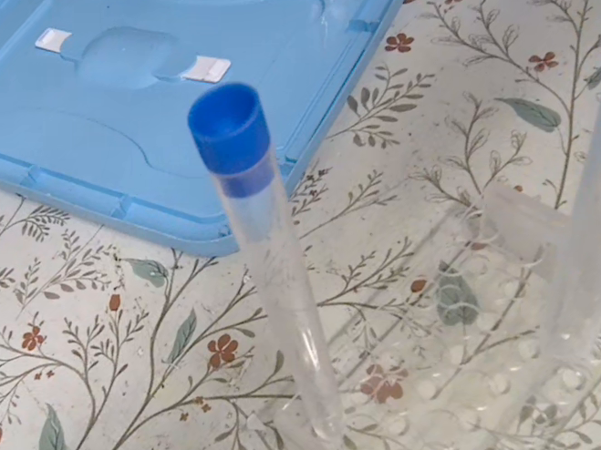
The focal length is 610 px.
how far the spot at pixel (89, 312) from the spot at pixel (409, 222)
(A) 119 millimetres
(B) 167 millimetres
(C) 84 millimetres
B
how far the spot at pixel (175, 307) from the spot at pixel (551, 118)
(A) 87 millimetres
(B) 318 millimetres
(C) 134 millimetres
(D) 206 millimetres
D
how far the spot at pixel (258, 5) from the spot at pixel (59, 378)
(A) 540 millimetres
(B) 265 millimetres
B
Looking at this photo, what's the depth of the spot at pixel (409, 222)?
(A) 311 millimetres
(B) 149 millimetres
A
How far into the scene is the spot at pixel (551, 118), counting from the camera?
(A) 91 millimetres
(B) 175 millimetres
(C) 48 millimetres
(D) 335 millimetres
D
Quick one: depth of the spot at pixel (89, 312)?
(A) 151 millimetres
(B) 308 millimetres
B
